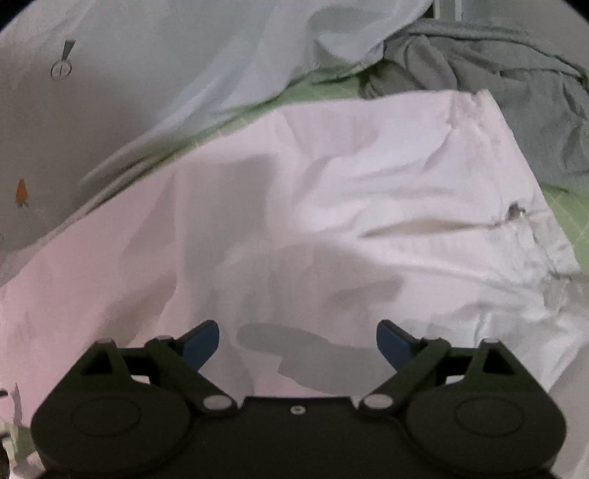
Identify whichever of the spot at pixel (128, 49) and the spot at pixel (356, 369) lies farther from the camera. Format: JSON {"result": "spot at pixel (128, 49)"}
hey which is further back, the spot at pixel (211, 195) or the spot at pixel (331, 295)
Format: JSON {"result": "spot at pixel (211, 195)"}
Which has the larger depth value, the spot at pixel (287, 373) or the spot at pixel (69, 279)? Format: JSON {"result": "spot at pixel (69, 279)"}
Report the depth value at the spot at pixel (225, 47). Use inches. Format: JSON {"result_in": 10.5}
